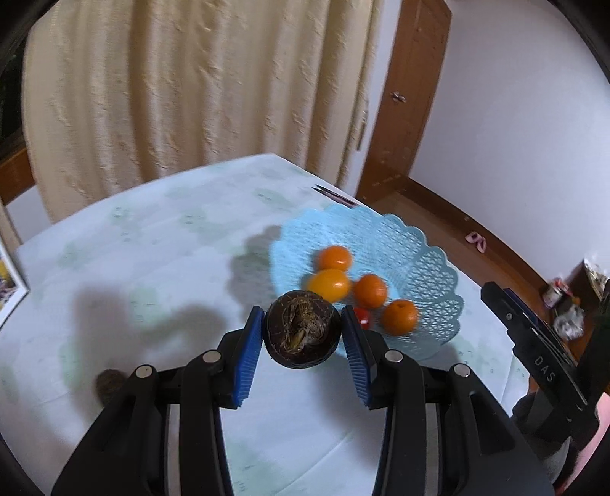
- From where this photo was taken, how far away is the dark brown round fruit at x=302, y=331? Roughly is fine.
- 10 centimeters
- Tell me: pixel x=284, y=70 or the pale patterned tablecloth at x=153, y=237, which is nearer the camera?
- the pale patterned tablecloth at x=153, y=237
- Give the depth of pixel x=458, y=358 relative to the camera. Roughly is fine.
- 21 centimeters
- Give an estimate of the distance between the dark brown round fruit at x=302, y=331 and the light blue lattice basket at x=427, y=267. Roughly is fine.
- 23 centimeters
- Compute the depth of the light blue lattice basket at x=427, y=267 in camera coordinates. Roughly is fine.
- 27 centimeters
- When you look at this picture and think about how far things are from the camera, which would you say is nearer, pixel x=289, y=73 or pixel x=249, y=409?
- pixel x=249, y=409
